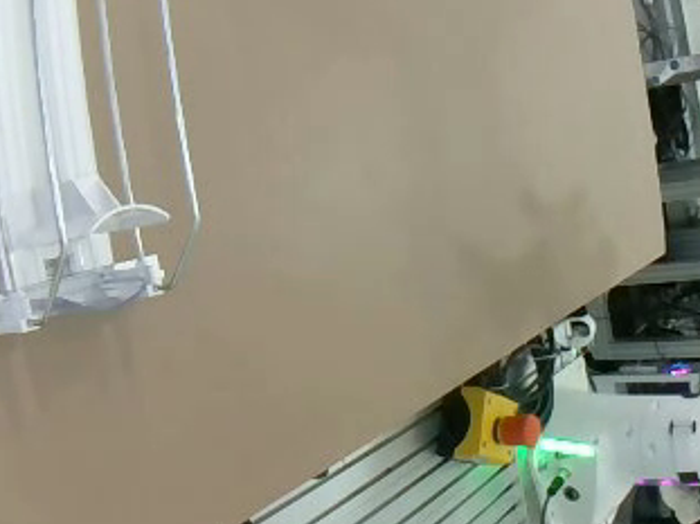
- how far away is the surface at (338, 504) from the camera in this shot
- about 29.5 inches
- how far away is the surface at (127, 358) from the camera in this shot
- about 16.8 inches
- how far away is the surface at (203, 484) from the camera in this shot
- about 18.0 inches
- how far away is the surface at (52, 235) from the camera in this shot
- about 15.3 inches
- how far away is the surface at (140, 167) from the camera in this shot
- about 17.4 inches
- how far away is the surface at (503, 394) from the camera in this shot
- about 37.0 inches
